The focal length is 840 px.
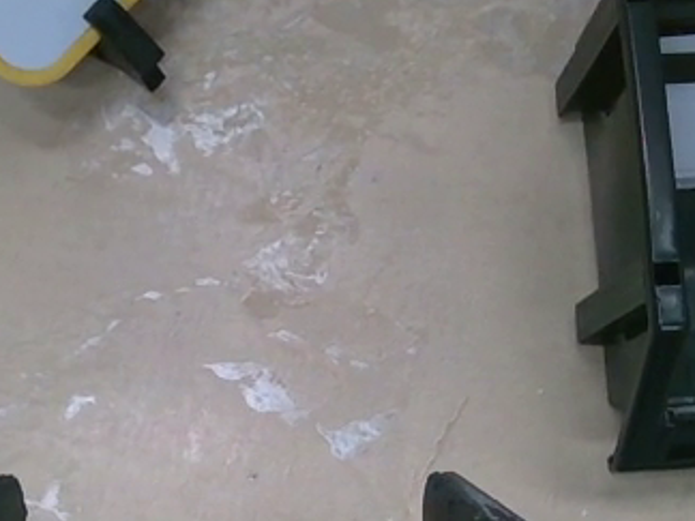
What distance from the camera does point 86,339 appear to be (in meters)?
0.320

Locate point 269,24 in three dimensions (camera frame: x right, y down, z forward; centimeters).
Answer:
(-3.3, -9.7, 35.8)

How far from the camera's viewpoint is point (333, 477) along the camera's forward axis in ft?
1.011

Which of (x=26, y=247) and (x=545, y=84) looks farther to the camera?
(x=545, y=84)

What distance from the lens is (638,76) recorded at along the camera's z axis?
26.4 cm

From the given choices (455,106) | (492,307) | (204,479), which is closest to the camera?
(204,479)

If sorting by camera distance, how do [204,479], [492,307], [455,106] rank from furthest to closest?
1. [455,106]
2. [492,307]
3. [204,479]

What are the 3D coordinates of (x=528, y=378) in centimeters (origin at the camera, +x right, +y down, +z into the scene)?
(6.8, 4.5, 32.0)

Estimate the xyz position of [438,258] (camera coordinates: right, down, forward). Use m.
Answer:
(0.035, 0.000, 0.332)

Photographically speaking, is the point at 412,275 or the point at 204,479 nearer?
the point at 204,479

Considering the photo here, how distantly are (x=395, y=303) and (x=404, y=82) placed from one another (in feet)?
0.301

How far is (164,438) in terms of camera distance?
31.0cm

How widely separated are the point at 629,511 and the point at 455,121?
164 millimetres

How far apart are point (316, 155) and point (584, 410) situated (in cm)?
14.3

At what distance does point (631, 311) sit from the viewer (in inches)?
10.54

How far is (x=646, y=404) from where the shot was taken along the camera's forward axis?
0.264 meters

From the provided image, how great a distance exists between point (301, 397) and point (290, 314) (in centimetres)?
3.3

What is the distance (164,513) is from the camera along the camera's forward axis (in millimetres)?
303

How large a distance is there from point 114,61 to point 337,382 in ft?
0.512

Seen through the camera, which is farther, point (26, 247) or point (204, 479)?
point (26, 247)

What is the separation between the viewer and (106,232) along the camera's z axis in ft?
1.089

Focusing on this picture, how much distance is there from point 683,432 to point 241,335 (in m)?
0.159

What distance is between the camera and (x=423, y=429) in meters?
0.314
